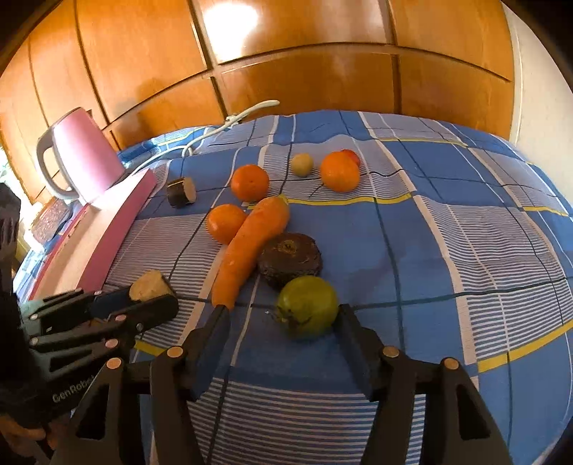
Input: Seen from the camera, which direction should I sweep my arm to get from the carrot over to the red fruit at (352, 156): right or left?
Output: right
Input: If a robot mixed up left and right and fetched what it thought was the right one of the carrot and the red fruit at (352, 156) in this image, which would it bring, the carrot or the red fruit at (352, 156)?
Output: the carrot
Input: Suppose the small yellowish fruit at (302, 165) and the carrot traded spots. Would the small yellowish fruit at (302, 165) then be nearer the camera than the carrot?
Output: yes
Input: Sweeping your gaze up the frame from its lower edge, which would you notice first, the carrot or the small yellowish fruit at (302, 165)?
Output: the carrot
